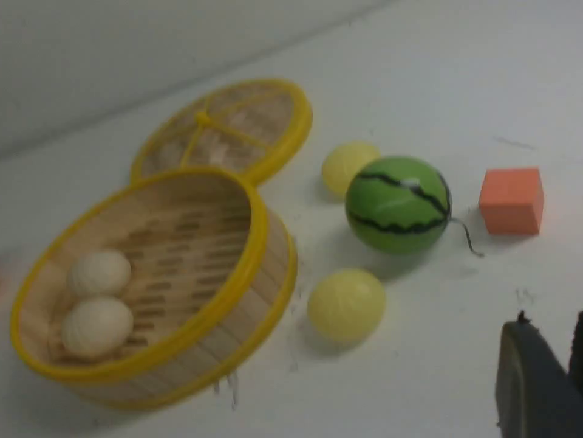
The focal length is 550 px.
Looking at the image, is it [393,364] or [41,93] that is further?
[41,93]

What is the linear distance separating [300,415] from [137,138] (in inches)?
19.45

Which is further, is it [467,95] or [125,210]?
[125,210]

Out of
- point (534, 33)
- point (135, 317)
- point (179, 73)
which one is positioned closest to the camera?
point (135, 317)

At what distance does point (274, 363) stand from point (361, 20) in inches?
17.64

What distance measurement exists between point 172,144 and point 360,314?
13.92 inches

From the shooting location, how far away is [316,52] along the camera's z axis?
26.42 inches

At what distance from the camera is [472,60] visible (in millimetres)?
518

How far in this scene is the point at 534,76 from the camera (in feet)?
1.52

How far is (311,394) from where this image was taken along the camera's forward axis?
1.220ft

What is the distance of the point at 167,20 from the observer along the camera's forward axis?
730 millimetres

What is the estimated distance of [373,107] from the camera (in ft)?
1.79

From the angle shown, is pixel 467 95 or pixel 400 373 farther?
pixel 467 95

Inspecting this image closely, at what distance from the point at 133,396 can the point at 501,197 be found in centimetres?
28.9

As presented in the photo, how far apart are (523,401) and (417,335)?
0.29 m

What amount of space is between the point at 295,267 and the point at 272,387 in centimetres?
10.1

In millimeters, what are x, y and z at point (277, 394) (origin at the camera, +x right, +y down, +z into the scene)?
(-9, 122, 384)

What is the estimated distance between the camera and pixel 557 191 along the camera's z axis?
37.8cm

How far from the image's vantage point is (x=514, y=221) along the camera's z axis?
0.36 meters

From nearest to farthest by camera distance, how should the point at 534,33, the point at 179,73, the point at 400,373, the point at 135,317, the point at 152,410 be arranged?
the point at 400,373
the point at 152,410
the point at 135,317
the point at 534,33
the point at 179,73

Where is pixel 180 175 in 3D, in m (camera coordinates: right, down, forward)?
(-0.101, -0.040, 0.514)

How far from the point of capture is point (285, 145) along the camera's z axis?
1.796ft

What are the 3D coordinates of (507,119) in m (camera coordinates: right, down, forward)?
(0.179, -0.082, 0.445)
